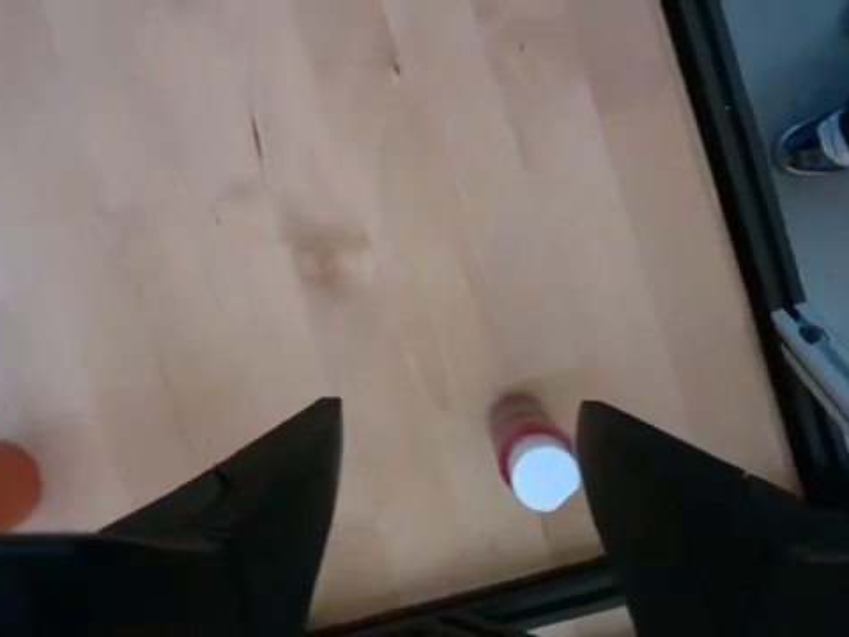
**Question:** Suppose the frame were flipped horizontally; would the white cap located at (543, 468) then be rightward of the black frame rail located at (727, 211)?
**Answer:** Yes

**Question:** Would panning the wrist camera slightly left bring the black frame rail located at (727, 211) nearer the image centre?
**Answer:** No

